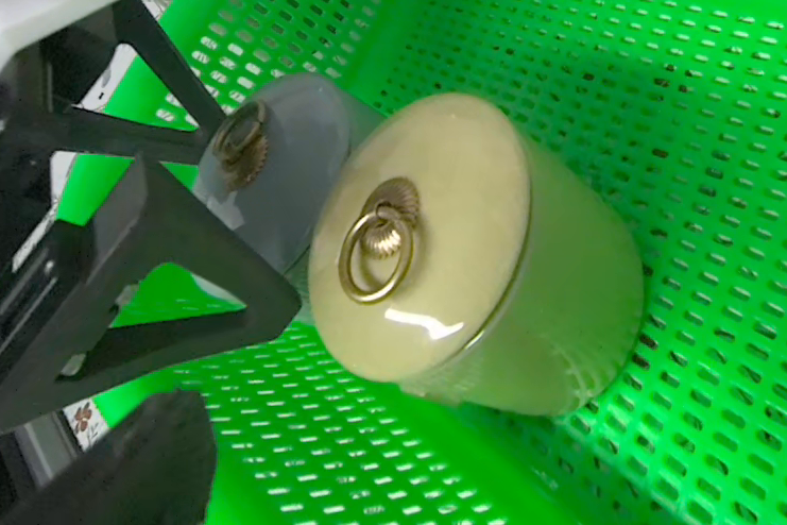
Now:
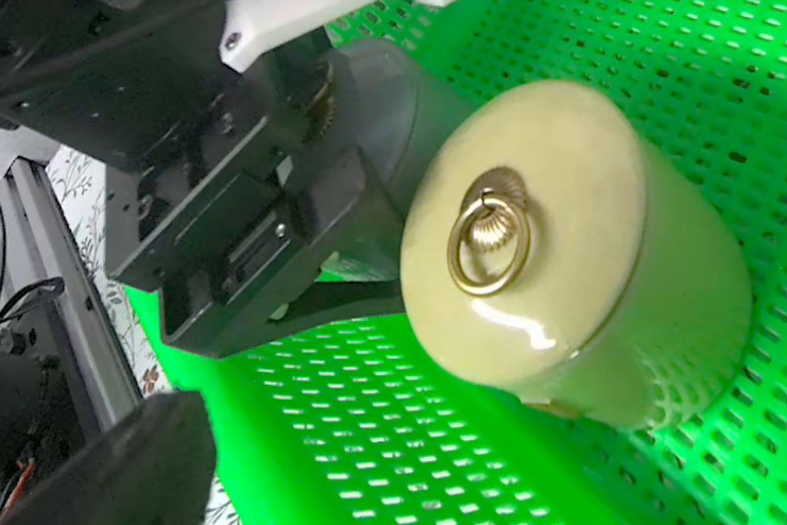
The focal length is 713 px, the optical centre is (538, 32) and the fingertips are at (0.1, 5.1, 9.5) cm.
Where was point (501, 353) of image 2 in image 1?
[400, 352]
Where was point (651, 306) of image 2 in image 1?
[560, 300]
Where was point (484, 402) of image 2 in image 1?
[420, 405]
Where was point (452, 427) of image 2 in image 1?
[394, 434]
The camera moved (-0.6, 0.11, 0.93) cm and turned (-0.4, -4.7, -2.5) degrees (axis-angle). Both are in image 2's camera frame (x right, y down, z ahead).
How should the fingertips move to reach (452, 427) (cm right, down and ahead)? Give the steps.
In image 1: (394, 434)
Lens distortion: small
Without the rotation = (394, 434) rotated by (0.4, 4.7, 2.5) degrees = (438, 417)
Shift in x = 438 - 452 = -14 px
Pixels from centre = 438 - 538 = -100 px
Depth = (focal length * move right - pixels from centre * move ahead) / shift = (713 * (-0.6) - (-100) * 0.93) / (-14) = (-427.8 - (-93)) / (-14) = -334.8 / (-14) = 23.9 cm
Right of the camera ≈ -2.9 cm
Down from the camera ≈ 12.4 cm
Offset = (right, down, depth) - fingertips = (-2.9, 12.4, 23.9) - (0.1, 5.1, 9.5) = (-3.0, 7.3, 14.4) cm
Between the fingers? no
